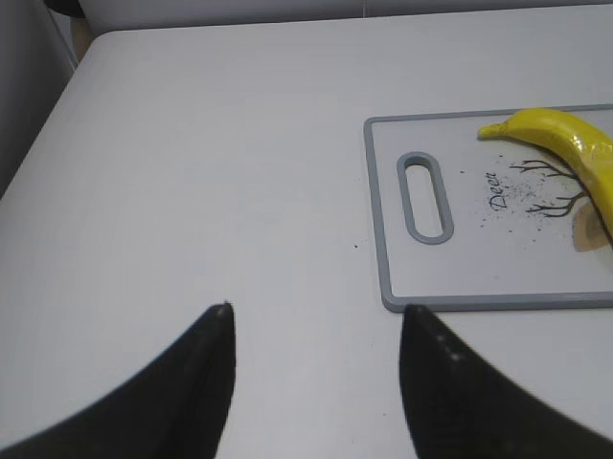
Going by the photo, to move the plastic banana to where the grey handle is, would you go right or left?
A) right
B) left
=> B
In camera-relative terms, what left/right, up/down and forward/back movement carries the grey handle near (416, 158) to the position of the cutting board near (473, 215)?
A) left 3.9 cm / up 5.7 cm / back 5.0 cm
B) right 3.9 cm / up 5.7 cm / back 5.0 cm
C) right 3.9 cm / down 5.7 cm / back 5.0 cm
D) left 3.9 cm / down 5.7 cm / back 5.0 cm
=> C
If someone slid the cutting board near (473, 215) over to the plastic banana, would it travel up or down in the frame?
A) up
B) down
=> A
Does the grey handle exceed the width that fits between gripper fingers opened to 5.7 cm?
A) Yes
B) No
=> B
